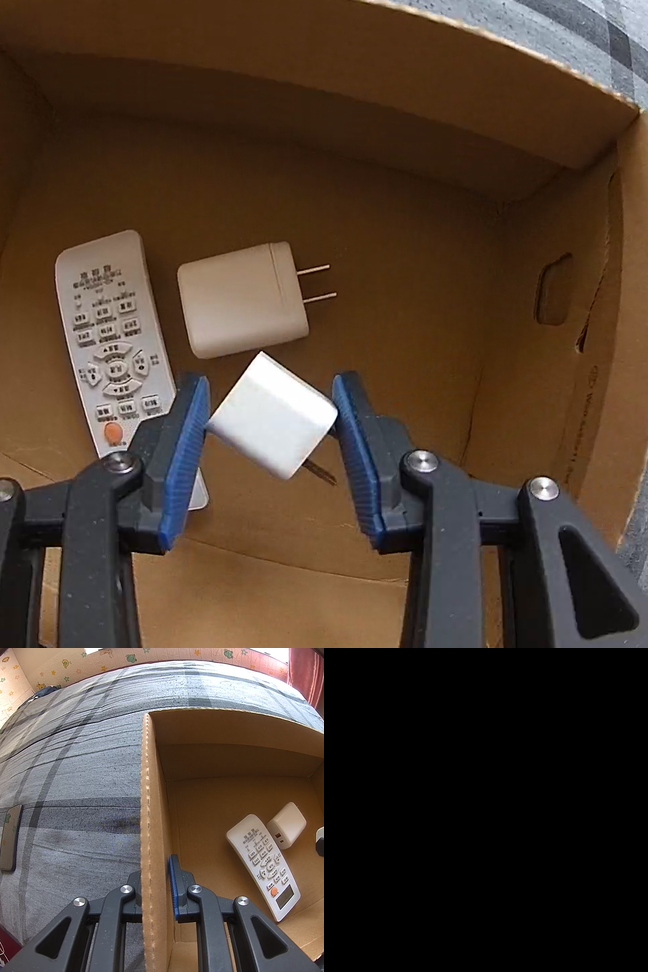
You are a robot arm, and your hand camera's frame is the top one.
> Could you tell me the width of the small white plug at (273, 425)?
3 centimeters
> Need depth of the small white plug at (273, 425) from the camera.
11 centimeters
